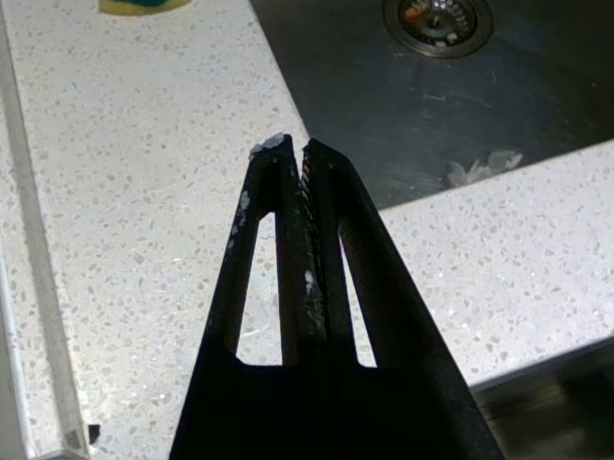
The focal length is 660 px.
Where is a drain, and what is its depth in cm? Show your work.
Position in the image: (437, 9)
Endpoints: (384, 15), (492, 15)
Size in the image = 492 - 384 = 108 px
Real size ≈ 11.5 cm
Distance from the camera = focal length * real size / size in the image = 660 * 11.5 / 108 = 70.3 cm
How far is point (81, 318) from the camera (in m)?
0.328
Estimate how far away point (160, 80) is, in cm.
39.2
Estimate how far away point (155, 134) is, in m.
0.375
